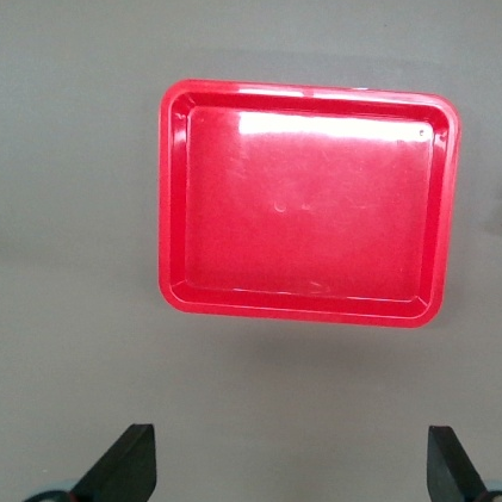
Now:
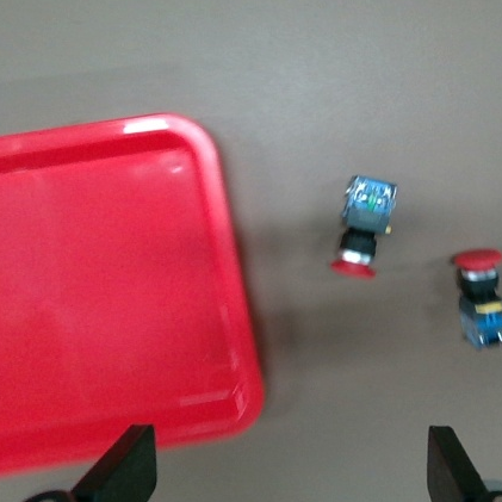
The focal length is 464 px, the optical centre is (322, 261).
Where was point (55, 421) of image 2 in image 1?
[282, 292]
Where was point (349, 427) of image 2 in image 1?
[485, 348]
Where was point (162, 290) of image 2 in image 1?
[386, 215]
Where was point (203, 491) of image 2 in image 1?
[367, 371]
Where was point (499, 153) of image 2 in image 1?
out of view
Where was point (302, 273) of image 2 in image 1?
[484, 226]
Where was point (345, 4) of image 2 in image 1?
out of view
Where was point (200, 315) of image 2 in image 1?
[406, 239]
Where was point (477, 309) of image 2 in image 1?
out of view
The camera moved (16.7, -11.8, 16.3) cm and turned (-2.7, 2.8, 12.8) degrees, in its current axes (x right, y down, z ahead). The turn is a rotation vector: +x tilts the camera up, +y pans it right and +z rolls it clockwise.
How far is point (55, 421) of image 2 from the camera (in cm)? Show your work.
Same point in image 1: (282, 292)
Lens distortion: small
Without the rotation = (282, 292) rotated by (2.7, -2.8, -12.8) degrees = (265, 281)
Disparity in x = 265 - 55 = 210 px
Pixels from centre = 265 - 322 = -57 px
Depth = (focal length * move right - pixels from centre * move ahead) / disparity = (464 * 16.7 - (-57) * 16.3) / 210 = (7748.8 - (-929.1)) / 210 = 8677.9 / 210 = 41.3 cm
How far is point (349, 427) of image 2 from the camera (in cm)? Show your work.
Same point in image 1: (485, 348)
Lens distortion: small
Without the rotation = (485, 348) rotated by (2.7, -2.8, -12.8) degrees = (472, 290)
Disparity in y = 290 - 427 = -137 px
Pixels from centre = 290 - 261 = 29 px
Depth = (focal length * move down - pixels from centre * move ahead) / disparity = (464 * (-11.8) - 29 * 16.3) / (-137) = (-5475.2 - 472.7) / (-137) = -5947.9 / (-137) = 43.4 cm
